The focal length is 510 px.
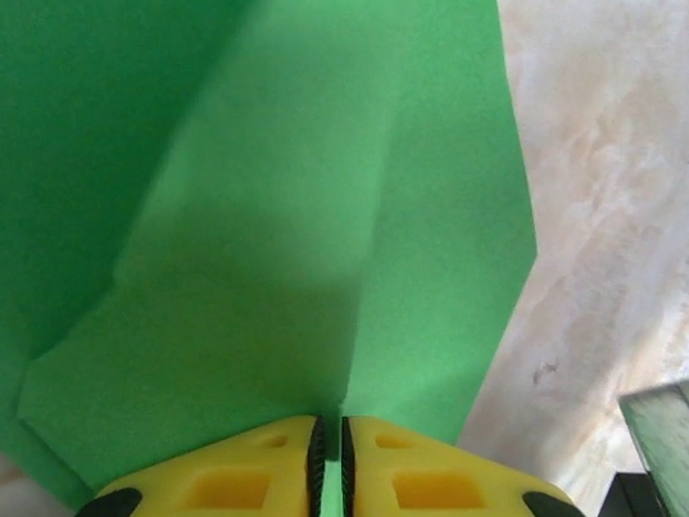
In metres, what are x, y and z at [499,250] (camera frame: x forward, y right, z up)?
(0.122, 0.037, 0.002)

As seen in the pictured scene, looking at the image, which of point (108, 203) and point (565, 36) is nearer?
point (108, 203)

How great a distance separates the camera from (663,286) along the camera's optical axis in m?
0.211

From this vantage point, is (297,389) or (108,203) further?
(297,389)

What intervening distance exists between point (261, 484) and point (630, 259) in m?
0.158

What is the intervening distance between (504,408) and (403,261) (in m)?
0.070

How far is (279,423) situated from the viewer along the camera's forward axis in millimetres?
84

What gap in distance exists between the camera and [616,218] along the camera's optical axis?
160 millimetres

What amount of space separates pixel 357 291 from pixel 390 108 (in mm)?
34

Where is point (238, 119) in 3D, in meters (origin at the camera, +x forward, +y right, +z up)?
(0.070, -0.015, 0.019)

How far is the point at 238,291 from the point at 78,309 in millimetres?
23

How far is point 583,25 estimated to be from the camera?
0.116 meters

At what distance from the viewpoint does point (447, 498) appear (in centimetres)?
7.2

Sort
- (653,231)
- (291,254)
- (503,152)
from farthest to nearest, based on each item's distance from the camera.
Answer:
1. (653,231)
2. (503,152)
3. (291,254)

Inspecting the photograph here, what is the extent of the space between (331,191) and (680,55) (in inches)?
5.44

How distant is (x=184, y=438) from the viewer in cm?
7.9

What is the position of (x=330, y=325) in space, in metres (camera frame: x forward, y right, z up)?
(0.093, -0.003, -0.012)

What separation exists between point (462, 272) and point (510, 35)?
0.050m

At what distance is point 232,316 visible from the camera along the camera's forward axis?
3.10 inches

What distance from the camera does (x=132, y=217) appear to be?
6.4 centimetres

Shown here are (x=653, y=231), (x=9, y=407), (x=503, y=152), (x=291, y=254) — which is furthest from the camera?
(x=653, y=231)

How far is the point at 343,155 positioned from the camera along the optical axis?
0.084 metres
